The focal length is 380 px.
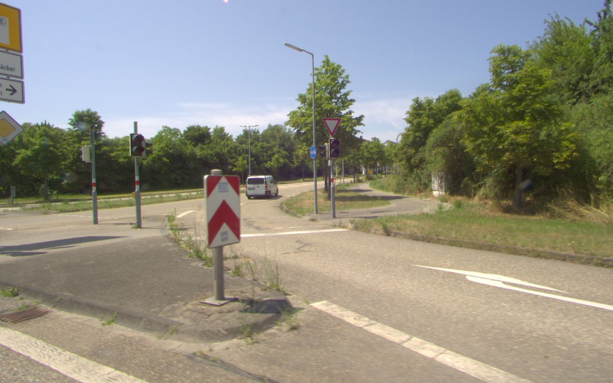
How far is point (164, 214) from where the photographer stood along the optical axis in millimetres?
19397

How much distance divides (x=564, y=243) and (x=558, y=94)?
53.3 ft

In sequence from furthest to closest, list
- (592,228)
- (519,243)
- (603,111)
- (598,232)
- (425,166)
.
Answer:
(425,166), (603,111), (592,228), (598,232), (519,243)

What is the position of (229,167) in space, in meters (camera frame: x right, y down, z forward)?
(-14.23, -4.28, 71.04)

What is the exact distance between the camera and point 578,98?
64.3 feet

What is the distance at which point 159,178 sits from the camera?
60.0 m

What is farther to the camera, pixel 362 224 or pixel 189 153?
pixel 189 153

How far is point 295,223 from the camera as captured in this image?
1453 centimetres

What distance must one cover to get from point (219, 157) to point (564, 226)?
65.4m

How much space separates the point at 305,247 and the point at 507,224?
20.7 feet

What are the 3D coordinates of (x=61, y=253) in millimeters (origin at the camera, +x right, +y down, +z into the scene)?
(-4979, 1209, 7911)

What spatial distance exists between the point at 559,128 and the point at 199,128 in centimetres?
6858

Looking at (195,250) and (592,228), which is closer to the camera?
(195,250)

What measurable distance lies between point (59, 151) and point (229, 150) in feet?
118

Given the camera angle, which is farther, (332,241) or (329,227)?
(329,227)

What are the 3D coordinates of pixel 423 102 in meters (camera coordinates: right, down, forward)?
(8.63, -6.32, 27.72)

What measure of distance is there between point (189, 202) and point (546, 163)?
75.9 feet

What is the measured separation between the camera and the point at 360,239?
33.5ft

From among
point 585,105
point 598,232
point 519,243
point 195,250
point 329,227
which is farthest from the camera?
point 585,105

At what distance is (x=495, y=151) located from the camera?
16291 mm

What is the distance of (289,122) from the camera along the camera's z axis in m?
26.7

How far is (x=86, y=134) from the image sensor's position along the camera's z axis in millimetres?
50159

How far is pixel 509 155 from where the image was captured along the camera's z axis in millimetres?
14150
